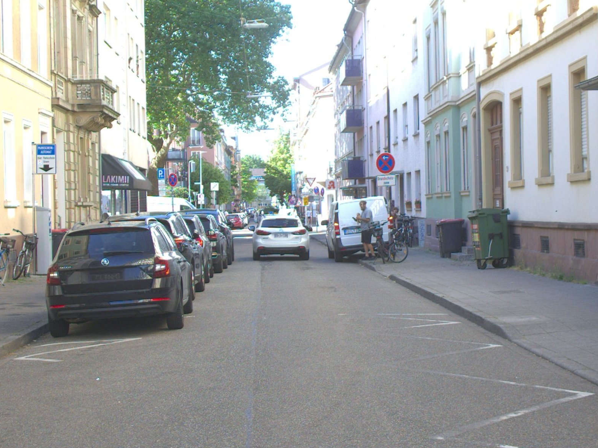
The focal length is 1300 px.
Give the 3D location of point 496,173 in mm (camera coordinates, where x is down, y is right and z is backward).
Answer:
(-1273, 5020, -32964)

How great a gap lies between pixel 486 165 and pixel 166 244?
65.6 ft

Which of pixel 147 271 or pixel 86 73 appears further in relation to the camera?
pixel 86 73

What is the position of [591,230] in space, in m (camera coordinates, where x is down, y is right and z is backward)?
(0.11, 5.16, -22.92)

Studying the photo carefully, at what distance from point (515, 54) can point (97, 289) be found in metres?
16.6

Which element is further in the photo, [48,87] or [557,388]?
[48,87]

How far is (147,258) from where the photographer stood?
16.3 metres

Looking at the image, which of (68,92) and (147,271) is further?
(68,92)

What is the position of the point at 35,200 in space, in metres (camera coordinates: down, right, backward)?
(-0.58, -6.50, -31.84)

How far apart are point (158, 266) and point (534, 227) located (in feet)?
44.9

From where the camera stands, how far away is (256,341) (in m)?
15.3

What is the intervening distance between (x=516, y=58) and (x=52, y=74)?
12586mm

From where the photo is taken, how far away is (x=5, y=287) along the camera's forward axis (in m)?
26.6

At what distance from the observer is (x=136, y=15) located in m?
56.6

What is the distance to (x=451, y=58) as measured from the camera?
3952 cm

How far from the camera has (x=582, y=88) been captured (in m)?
23.8

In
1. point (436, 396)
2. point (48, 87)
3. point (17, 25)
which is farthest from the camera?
point (48, 87)

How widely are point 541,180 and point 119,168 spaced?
22239 millimetres

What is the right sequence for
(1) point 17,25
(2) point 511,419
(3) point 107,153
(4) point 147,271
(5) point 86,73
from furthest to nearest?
(3) point 107,153 > (5) point 86,73 > (1) point 17,25 > (4) point 147,271 > (2) point 511,419

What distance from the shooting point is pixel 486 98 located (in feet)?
112

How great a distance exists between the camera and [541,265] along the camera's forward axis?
2733 cm

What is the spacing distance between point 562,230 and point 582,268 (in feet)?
6.47

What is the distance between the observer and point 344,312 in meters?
19.9
